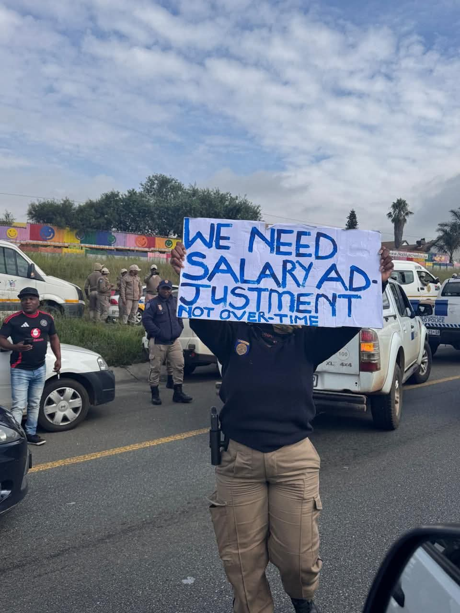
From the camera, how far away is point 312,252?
295 centimetres

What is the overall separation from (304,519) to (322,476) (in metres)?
2.80

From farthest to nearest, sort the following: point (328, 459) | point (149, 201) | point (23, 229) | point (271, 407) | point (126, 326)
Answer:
point (149, 201), point (23, 229), point (126, 326), point (328, 459), point (271, 407)

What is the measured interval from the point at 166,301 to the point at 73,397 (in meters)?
2.15

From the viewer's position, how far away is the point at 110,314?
1712 cm

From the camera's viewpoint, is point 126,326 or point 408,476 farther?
point 126,326

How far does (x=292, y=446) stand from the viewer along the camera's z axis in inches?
99.9

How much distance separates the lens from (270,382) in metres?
2.54

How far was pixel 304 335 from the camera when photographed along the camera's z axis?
274 cm

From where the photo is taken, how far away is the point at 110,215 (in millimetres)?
61844

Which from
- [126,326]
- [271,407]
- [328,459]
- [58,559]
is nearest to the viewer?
[271,407]

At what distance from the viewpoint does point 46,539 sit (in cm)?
391

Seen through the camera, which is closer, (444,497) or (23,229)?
(444,497)

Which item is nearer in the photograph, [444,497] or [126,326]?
[444,497]

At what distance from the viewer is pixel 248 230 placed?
9.82 feet

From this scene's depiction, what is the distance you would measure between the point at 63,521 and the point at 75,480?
2.85 feet

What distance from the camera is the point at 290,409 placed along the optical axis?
2.55 m

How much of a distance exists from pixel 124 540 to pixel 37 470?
5.95 feet

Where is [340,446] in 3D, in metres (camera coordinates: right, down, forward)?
(1.21, 1.52, 6.09)

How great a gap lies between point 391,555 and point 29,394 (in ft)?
17.9

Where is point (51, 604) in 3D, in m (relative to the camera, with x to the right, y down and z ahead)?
(-0.99, 1.65, 3.10)

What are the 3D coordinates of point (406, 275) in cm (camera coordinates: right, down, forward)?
(587, -103, 1861)

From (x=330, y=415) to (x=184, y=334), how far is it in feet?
11.1
